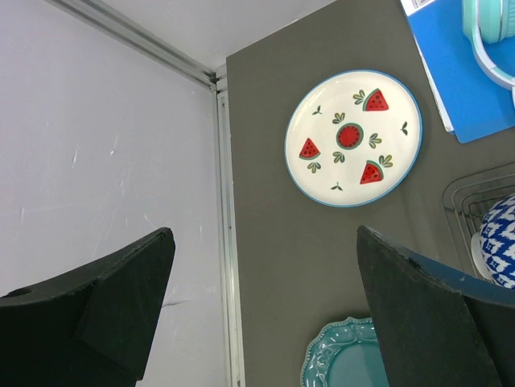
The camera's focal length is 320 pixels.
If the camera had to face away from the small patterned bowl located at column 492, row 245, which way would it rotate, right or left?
left

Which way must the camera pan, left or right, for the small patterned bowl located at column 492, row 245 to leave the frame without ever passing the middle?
left

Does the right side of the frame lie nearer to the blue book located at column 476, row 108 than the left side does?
yes

